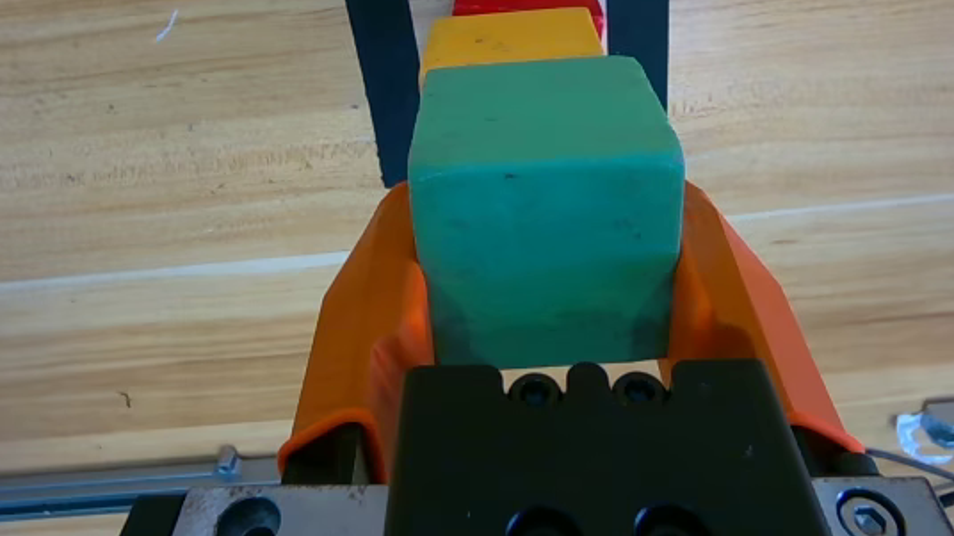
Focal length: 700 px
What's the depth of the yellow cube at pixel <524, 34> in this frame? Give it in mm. 159 mm
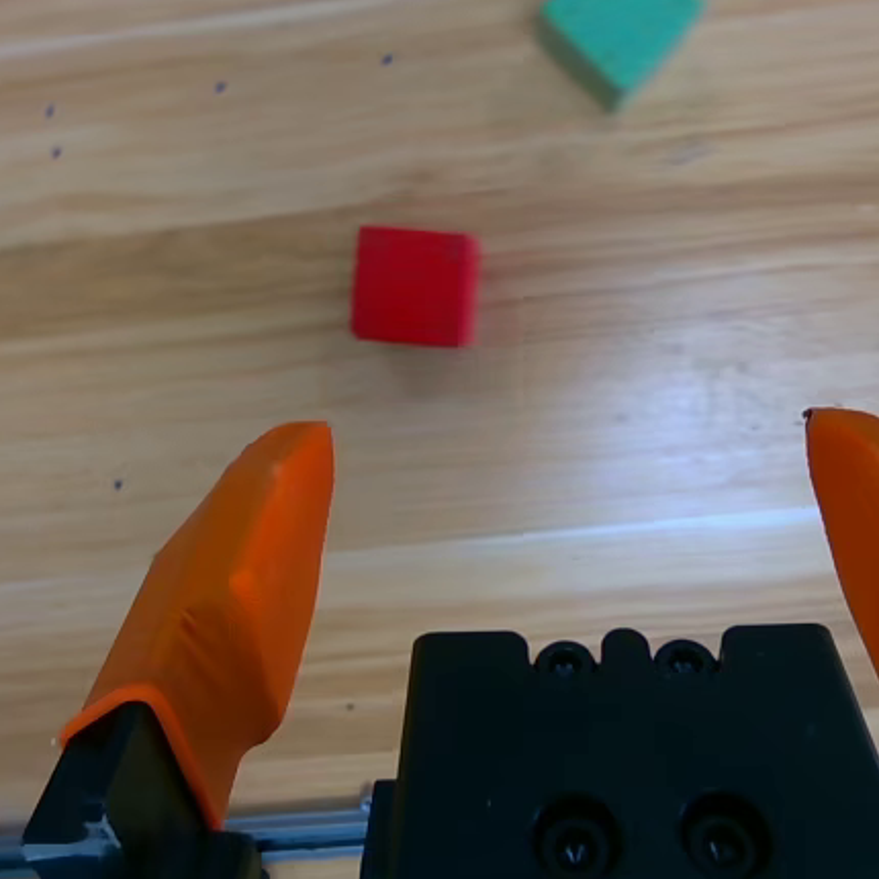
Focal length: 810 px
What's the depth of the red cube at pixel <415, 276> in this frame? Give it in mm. 280 mm
